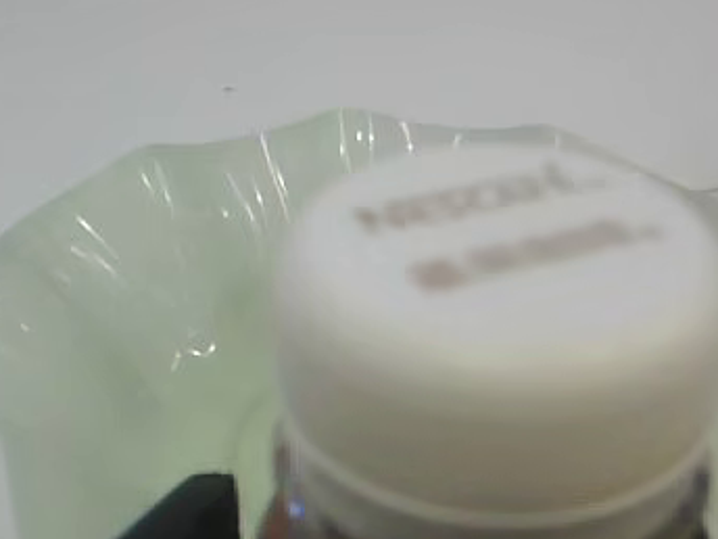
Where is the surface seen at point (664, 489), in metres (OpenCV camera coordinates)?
(0.020, 0.014, 0.064)

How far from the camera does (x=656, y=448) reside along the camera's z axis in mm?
63

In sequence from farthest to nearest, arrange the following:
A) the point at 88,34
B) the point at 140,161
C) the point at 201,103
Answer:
the point at 88,34
the point at 201,103
the point at 140,161

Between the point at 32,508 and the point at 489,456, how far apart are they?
0.712 ft

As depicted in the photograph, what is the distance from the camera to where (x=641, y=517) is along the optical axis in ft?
0.212

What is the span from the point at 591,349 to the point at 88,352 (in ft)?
0.794

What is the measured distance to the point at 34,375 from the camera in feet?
0.874

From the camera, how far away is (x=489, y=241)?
0.209ft

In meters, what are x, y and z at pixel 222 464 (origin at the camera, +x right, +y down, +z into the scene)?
(-0.036, 0.053, 0.283)

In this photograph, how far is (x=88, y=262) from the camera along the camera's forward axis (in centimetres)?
30.2

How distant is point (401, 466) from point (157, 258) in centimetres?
26.2

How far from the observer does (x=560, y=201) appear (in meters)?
0.067

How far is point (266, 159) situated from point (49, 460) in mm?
130

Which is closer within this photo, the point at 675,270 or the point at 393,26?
the point at 675,270

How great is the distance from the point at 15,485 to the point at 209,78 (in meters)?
0.314

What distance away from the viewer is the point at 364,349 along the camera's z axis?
6.3 cm

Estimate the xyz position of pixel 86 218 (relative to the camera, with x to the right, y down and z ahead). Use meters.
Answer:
(-0.078, -0.015, 0.309)

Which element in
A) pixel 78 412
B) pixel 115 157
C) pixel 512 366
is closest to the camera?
pixel 512 366

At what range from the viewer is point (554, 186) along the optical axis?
0.223 feet

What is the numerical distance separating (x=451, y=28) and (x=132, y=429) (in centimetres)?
38.4

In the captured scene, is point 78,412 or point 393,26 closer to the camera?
point 78,412

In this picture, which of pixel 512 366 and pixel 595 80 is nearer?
pixel 512 366

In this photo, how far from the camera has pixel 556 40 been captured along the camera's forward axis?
580mm
